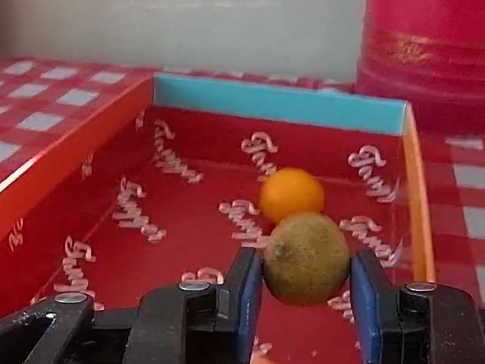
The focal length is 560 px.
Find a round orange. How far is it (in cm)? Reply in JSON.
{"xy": [291, 195], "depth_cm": 29.0}
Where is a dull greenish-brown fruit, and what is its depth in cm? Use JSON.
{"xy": [306, 259], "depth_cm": 12.8}
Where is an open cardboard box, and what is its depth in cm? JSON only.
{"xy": [46, 202], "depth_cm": 23.8}
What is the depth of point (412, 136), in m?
0.291
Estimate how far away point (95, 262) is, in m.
0.258
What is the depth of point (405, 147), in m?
0.314
